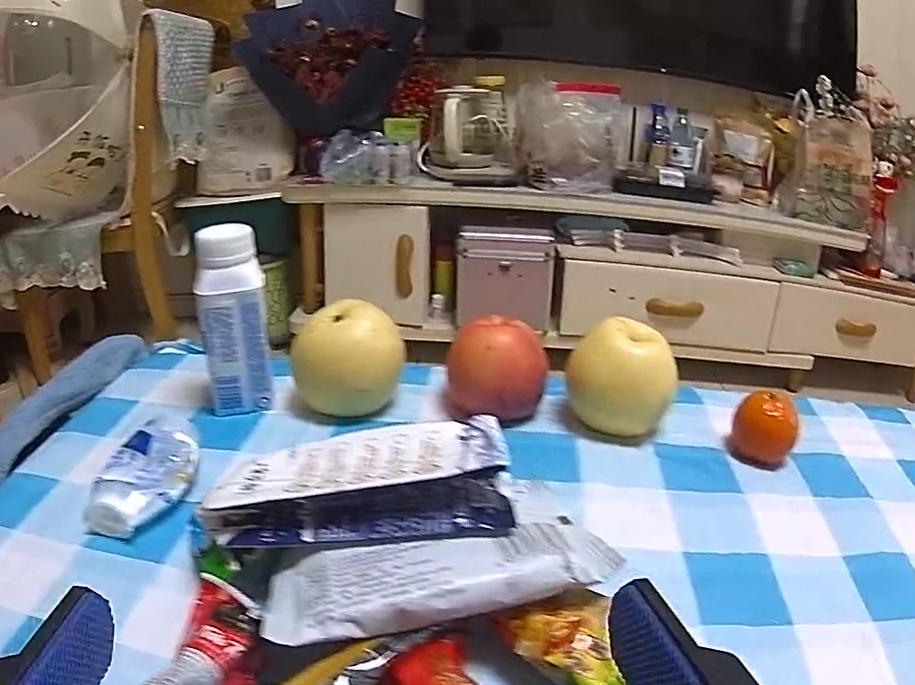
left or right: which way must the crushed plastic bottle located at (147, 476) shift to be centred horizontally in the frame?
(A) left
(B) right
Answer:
B
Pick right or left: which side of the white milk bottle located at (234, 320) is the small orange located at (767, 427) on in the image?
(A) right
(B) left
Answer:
A
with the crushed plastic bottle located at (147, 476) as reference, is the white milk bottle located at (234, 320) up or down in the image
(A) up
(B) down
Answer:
A
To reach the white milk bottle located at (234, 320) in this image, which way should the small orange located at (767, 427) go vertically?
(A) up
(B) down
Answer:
A
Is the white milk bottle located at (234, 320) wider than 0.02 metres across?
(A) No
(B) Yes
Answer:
B
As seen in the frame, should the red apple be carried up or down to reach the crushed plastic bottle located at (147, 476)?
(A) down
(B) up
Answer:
A
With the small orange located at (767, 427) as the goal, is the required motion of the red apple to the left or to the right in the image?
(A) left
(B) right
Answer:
B
